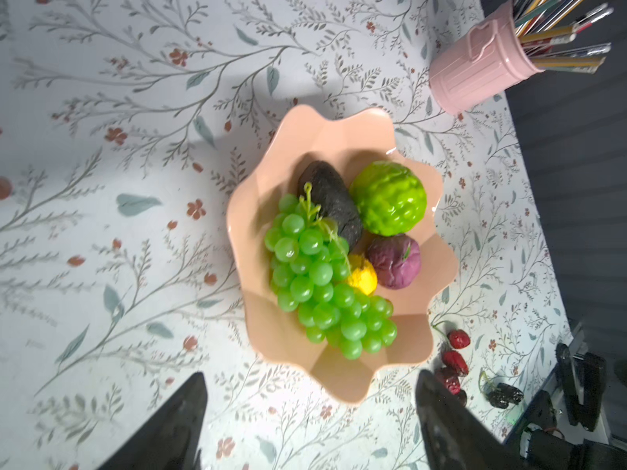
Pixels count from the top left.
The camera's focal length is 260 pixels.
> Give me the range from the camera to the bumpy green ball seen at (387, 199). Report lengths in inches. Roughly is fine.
Roughly 10 inches from the viewpoint.
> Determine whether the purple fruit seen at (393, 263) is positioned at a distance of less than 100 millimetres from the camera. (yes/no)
no
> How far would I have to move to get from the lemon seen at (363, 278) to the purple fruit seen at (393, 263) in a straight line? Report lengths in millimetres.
Around 40 millimetres.
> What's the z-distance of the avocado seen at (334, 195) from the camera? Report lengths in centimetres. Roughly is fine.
The depth is 24 centimetres.
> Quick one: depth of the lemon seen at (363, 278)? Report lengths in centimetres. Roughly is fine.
24 centimetres, roughly.
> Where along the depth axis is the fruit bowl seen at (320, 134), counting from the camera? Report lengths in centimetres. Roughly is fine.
Looks like 25 centimetres.
